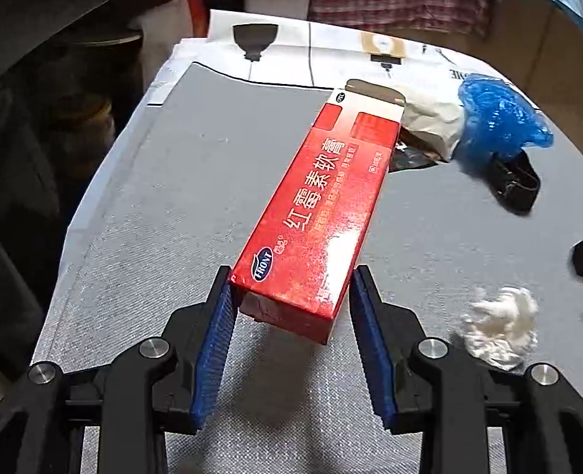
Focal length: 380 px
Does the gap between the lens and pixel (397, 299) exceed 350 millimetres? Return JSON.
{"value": false}
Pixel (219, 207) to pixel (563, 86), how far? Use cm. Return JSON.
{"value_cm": 90.3}
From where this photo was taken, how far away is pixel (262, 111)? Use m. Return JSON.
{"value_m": 0.325}
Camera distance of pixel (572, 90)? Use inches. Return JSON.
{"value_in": 26.2}
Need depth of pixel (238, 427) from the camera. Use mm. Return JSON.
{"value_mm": 151}
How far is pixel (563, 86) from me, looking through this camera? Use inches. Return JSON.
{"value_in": 27.6}
